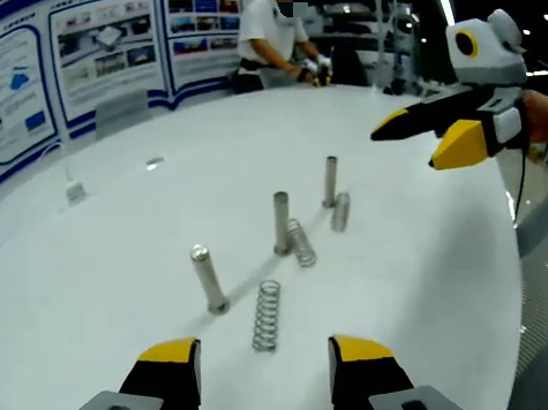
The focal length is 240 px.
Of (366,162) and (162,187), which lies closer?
(162,187)

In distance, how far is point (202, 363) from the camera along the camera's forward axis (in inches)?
5.11

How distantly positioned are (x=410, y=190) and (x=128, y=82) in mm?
2204

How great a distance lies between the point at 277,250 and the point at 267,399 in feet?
0.41

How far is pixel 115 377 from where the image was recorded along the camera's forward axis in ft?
0.37

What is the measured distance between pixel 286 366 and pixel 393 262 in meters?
0.13

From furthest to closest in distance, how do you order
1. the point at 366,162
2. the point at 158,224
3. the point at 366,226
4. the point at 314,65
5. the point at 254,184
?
the point at 314,65 → the point at 366,162 → the point at 254,184 → the point at 158,224 → the point at 366,226

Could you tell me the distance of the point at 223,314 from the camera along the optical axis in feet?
0.54

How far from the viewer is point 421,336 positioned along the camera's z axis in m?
0.13

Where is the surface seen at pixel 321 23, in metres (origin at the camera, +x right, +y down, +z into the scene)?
(0.535, -1.968, 2.073)

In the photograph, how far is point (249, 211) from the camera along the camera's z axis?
274 millimetres

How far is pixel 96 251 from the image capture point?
0.23 meters

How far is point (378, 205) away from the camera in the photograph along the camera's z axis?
0.891 ft

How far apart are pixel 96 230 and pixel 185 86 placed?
2255 mm

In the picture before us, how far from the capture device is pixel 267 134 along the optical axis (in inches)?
20.69

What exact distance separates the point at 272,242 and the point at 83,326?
19.5 cm

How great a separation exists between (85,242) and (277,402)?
0.937 feet

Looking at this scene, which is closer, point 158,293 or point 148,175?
point 158,293

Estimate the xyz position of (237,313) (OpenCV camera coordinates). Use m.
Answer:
(-0.026, 0.079, 0.164)

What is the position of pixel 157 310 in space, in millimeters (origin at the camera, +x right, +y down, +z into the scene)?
(-92, 83, 165)

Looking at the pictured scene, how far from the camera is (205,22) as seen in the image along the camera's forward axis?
1891mm

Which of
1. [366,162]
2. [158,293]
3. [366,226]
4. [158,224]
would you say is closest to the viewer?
[158,293]

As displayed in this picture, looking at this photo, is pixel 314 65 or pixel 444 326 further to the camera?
pixel 314 65
